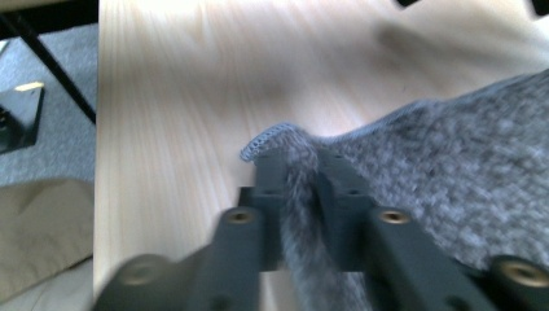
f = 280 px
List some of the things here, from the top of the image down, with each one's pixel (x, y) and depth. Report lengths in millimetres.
1. black plastic object: [20, 110]; 1153 mm
2. black plastic object: [345, 201]; 88 mm
3. beige cushion: [47, 227]; 220 mm
4. black plastic object: [418, 275]; 59 mm

